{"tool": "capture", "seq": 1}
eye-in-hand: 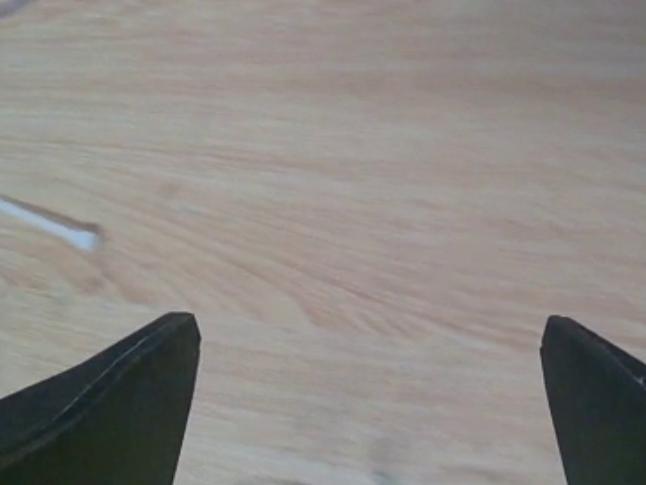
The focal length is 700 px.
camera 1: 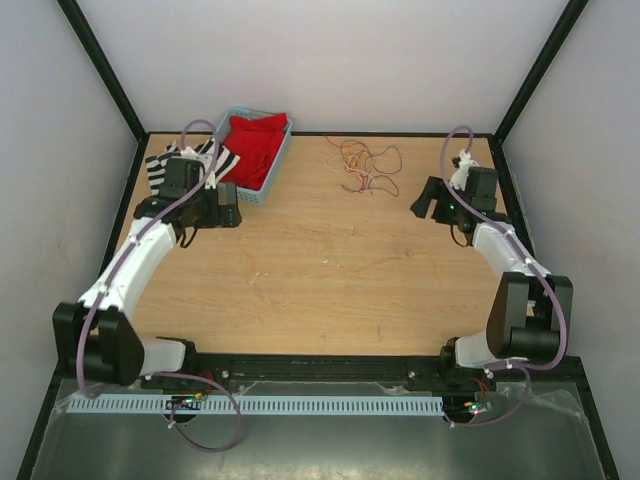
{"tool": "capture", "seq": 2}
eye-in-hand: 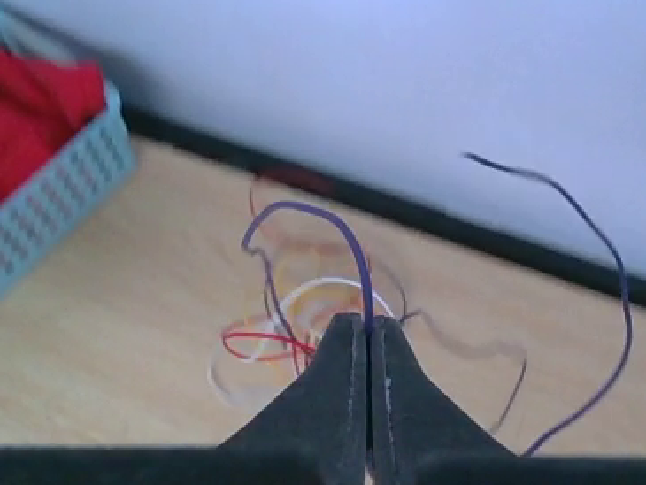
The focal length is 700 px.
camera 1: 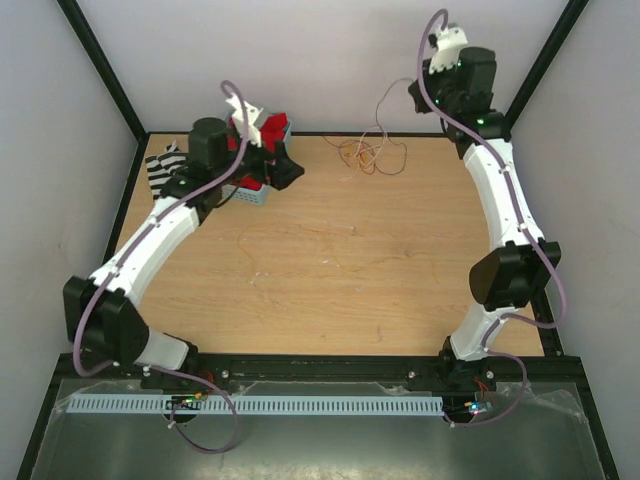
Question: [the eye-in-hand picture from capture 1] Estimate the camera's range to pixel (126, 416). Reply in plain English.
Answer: The camera is 10.9 cm from pixel (126, 416).

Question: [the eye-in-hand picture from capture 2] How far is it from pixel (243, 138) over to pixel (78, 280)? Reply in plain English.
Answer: The distance is about 18.9 cm.

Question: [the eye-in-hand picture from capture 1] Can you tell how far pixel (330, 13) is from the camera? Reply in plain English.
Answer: Roughly 27.2 cm from the viewpoint.

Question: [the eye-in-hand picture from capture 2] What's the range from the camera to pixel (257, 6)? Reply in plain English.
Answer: Looks like 47.2 cm.

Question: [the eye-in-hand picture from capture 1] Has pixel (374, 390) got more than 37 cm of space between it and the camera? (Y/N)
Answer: N

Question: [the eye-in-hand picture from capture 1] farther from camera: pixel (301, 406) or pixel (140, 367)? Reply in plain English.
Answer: Probably pixel (301, 406).

